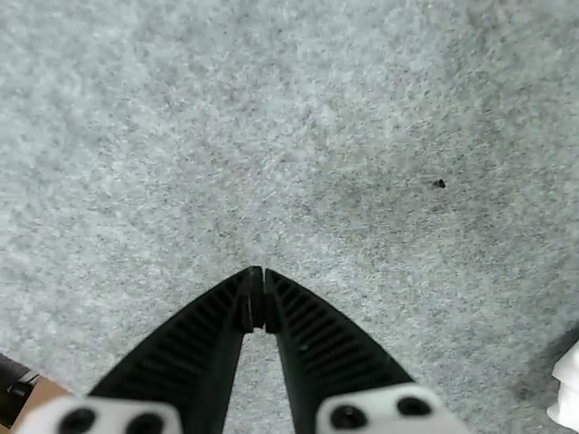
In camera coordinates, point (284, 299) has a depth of 11.5 cm.
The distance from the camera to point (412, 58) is 13.7 cm.
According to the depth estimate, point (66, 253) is 17.3 cm from the camera.
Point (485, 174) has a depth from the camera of 16.1 cm.
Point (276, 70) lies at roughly 13.8 cm from the camera.
